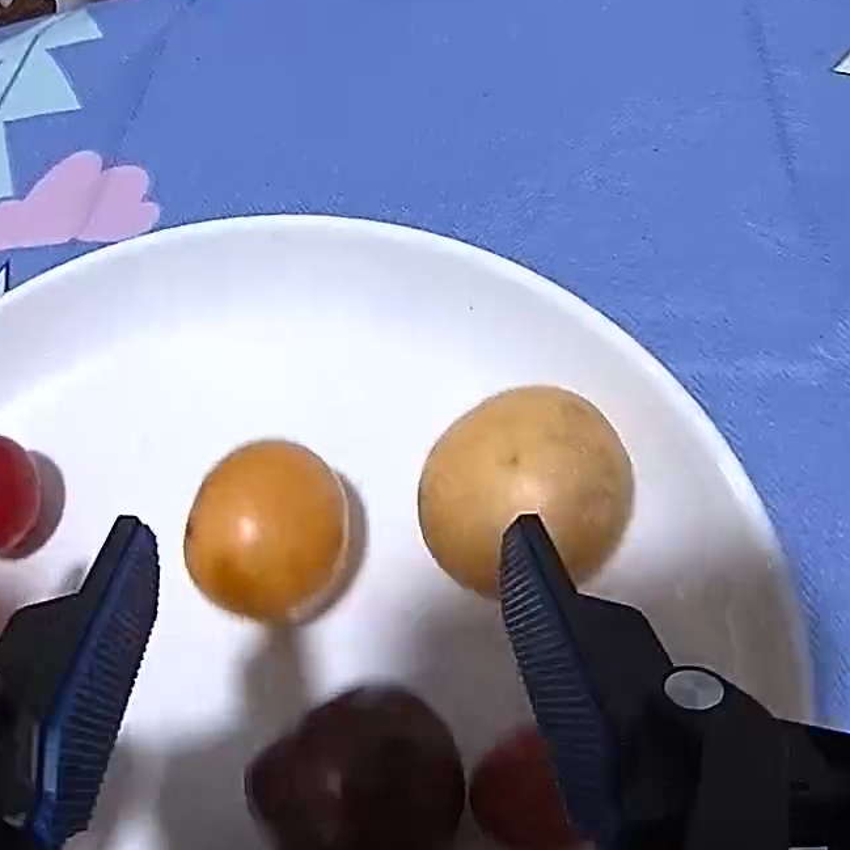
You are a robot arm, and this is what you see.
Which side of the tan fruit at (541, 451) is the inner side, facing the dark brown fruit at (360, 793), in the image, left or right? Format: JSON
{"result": "left"}

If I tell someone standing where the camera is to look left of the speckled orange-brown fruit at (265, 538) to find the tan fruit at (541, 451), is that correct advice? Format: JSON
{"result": "no"}

